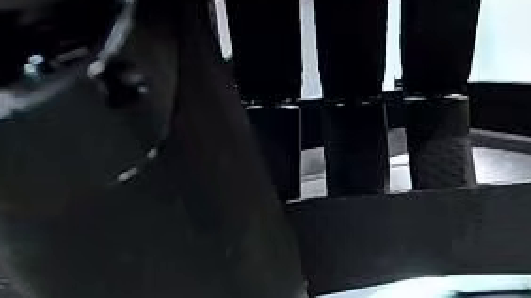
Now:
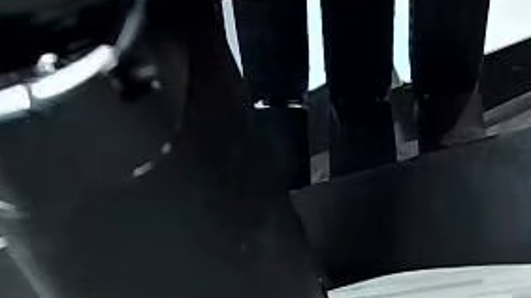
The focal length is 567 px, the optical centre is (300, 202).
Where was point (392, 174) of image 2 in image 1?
moved
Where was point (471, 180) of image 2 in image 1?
moved
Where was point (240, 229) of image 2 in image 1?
on the gripper
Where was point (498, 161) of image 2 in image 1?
moved
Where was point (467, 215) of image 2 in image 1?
moved
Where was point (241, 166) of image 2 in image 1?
on the gripper
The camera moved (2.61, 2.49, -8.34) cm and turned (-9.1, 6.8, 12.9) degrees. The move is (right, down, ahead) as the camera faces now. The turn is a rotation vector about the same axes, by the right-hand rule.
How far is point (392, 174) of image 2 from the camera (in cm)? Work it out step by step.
Same point in image 1: it moved, so can't triangulate
Depth ~ 9.9 cm
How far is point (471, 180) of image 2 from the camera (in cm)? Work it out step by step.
Same point in image 1: it moved, so can't triangulate
Depth ~ 9.6 cm
